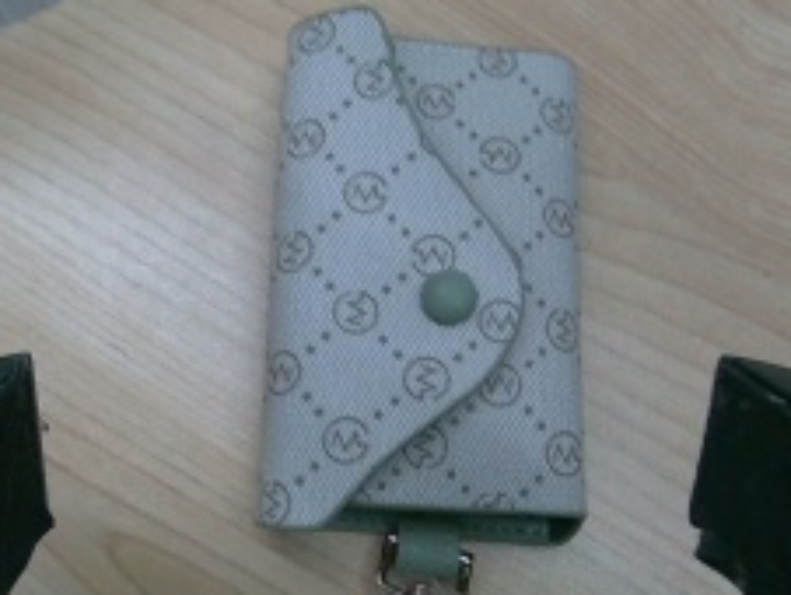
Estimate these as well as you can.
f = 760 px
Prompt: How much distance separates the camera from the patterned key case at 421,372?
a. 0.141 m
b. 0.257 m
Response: a

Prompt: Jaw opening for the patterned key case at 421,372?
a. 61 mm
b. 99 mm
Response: a

